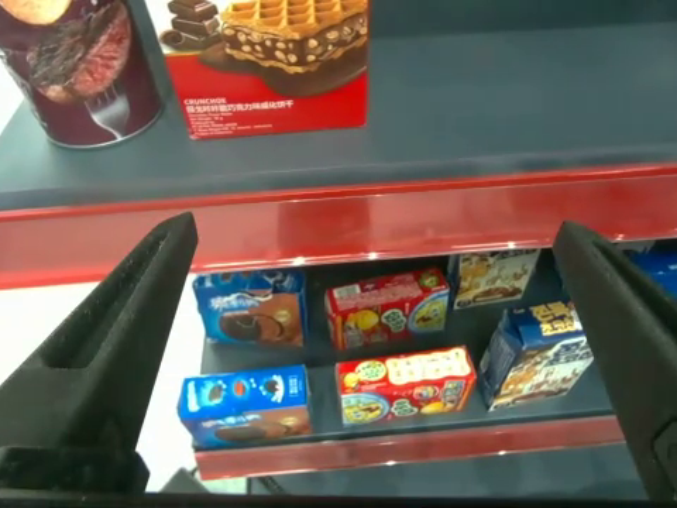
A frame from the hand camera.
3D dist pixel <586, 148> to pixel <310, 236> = 13 centimeters
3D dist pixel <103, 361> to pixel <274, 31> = 15 centimeters
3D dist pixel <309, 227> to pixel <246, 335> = 31 centimeters
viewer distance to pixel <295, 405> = 39 centimeters
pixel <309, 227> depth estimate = 21 centimeters
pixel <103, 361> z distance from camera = 8 centimeters
